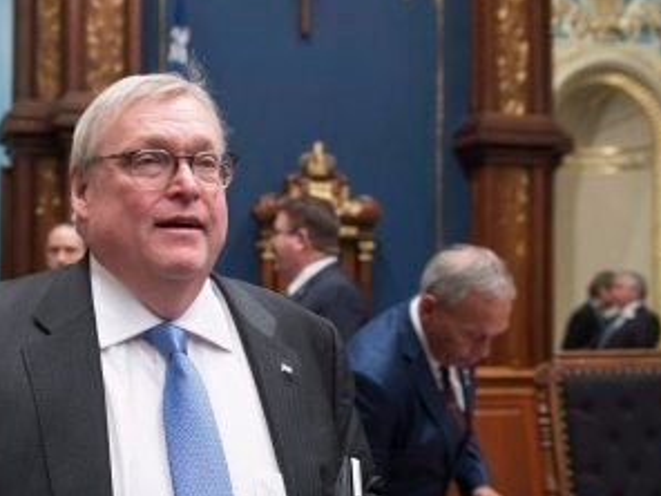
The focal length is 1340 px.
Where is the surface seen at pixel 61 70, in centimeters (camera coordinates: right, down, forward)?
(-100, -65, 500)

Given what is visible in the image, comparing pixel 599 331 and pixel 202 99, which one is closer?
pixel 202 99

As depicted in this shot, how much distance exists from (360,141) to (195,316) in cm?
373

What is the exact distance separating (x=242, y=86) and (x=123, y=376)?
3.68 m

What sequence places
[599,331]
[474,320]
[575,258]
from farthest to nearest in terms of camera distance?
1. [575,258]
2. [599,331]
3. [474,320]

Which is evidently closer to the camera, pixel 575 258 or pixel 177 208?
pixel 177 208

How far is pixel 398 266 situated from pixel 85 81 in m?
1.44

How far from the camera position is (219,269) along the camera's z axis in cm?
512

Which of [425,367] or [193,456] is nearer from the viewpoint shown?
[193,456]

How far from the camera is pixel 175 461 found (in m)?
1.48

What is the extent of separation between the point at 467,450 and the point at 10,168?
287 centimetres

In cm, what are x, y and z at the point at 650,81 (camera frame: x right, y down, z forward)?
(243, -125, 1041)

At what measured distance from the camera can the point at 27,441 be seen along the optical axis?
143 centimetres

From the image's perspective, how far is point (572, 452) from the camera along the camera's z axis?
382cm

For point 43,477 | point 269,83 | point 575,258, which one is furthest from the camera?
point 575,258

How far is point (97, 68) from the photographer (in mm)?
4820

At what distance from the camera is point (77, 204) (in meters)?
1.61

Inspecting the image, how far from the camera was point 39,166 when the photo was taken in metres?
4.92

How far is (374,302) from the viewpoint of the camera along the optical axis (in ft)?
17.6

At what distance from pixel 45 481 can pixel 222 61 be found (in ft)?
12.6

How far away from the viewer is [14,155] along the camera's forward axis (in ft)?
16.3

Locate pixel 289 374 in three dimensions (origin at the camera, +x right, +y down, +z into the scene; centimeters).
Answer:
(-5, 16, 164)

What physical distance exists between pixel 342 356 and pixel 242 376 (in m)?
0.20
